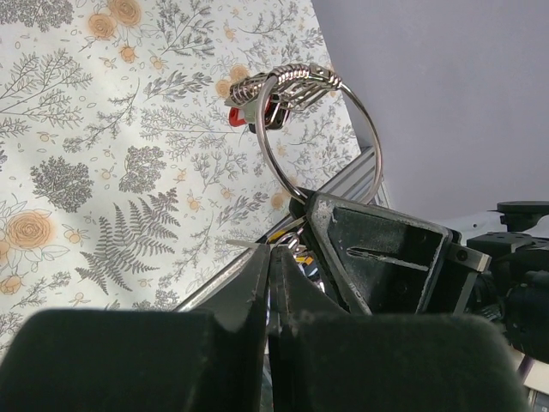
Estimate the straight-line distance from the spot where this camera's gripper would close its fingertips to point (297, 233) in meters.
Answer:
0.023

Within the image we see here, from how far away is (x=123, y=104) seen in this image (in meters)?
0.412

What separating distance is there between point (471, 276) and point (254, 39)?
0.514 meters

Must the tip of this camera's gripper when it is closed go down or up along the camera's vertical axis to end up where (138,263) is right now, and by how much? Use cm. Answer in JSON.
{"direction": "down", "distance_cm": 4.9}

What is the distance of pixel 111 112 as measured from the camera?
40.4 centimetres

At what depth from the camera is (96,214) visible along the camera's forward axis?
39.2 cm

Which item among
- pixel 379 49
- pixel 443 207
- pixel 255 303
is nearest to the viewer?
pixel 255 303

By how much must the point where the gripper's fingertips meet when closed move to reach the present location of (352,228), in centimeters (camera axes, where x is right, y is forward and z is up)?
(4.1, 1.5, 1.0)

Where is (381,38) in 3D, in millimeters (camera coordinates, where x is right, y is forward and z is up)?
(206, 651, 339)

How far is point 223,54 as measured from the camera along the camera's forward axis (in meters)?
0.511

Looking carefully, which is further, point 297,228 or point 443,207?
point 443,207

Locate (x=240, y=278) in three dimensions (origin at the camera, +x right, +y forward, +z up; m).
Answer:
(-0.011, 0.100, -0.020)

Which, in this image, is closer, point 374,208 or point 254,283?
point 254,283

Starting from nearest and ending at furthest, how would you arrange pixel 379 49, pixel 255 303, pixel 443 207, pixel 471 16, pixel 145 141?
1. pixel 255 303
2. pixel 145 141
3. pixel 471 16
4. pixel 379 49
5. pixel 443 207

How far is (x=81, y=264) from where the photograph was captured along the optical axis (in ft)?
1.253

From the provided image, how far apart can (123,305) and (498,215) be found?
0.524 meters

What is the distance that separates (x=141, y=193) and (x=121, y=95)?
12.3 centimetres

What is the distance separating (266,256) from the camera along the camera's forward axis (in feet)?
0.410

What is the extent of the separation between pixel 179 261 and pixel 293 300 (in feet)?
1.335

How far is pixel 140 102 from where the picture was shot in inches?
16.80

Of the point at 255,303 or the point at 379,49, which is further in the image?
the point at 379,49

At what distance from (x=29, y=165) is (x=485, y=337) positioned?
428 mm

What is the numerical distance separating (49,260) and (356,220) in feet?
1.154

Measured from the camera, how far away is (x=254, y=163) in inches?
21.69

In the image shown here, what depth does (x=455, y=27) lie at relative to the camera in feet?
1.863

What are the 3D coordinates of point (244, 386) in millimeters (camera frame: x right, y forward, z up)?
(-6, 61, -32)

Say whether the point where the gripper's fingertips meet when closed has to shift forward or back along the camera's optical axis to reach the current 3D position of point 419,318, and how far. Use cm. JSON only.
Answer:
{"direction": "back", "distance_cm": 11.6}
